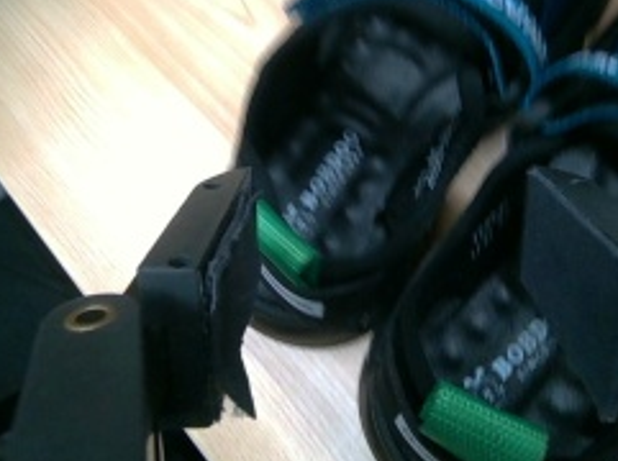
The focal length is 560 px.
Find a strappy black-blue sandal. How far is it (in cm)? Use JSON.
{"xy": [403, 65], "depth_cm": 18.7}
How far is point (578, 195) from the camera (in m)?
0.085
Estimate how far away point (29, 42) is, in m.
0.261
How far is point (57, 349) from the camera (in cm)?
6.1
